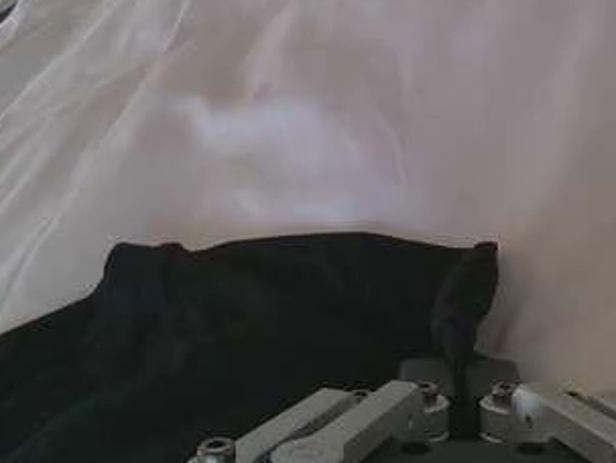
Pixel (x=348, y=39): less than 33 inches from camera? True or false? True.
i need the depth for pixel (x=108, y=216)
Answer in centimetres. 37.0 centimetres.
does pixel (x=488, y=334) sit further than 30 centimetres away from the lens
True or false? False.
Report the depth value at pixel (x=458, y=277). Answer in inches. 8.5 inches.
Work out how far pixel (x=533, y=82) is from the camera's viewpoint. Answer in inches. 10.6 inches.
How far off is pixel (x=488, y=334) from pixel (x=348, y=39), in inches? 7.8 inches.
